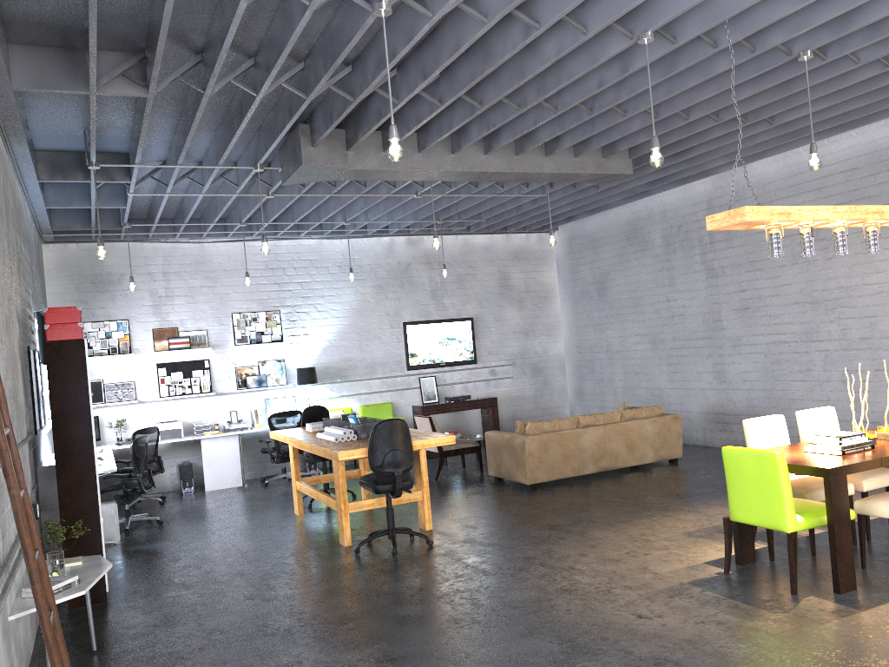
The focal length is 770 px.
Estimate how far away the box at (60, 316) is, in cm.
602.5
